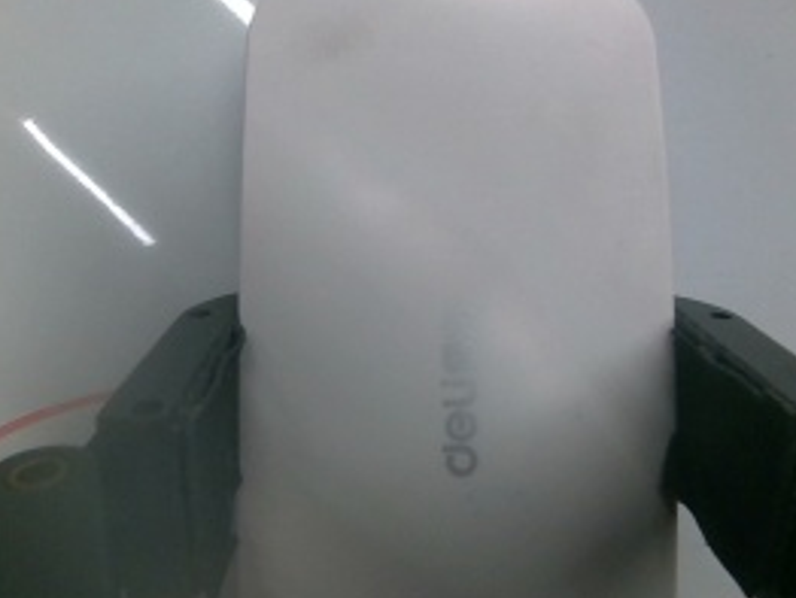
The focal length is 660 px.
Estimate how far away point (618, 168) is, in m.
0.092
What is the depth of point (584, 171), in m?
0.092
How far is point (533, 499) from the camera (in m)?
0.086
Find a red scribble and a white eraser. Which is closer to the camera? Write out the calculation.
Red scribble: at (53, 411), depth ≈ 12.1 cm
White eraser: at (457, 286), depth ≈ 8.9 cm
Compare the depths: 8.9 < 12.1
Closer: white eraser
